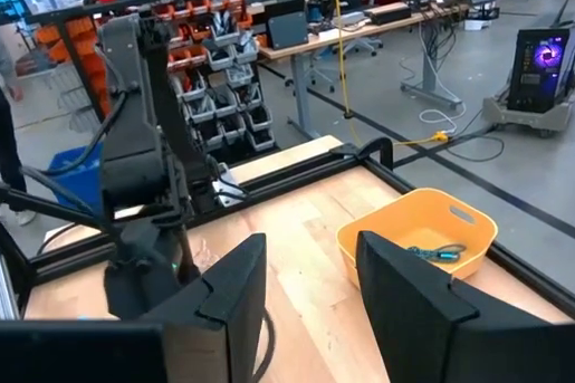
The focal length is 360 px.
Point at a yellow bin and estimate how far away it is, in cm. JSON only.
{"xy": [428, 221], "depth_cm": 61.1}
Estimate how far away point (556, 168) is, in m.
2.100
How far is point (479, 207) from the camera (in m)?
1.943
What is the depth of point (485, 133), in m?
2.564
